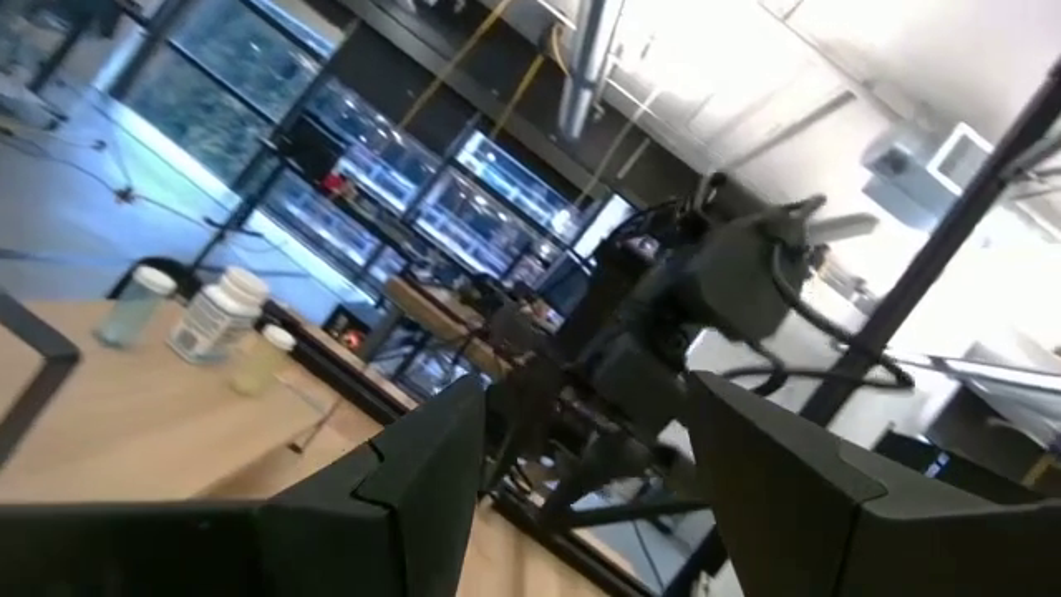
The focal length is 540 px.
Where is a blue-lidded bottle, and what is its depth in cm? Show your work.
Pixel: (153, 284)
Opposite edges: (110, 346), (159, 273)
Size in pixels = √((159 - 110)² + (346 - 273)²) = 88 px
Real size ≈ 6.6 cm
Depth = focal length · real size / size in pixels = 540 · 6.6 / 88 = 40.5 cm
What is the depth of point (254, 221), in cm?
383.6
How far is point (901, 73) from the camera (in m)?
2.515
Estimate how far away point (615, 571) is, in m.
0.811
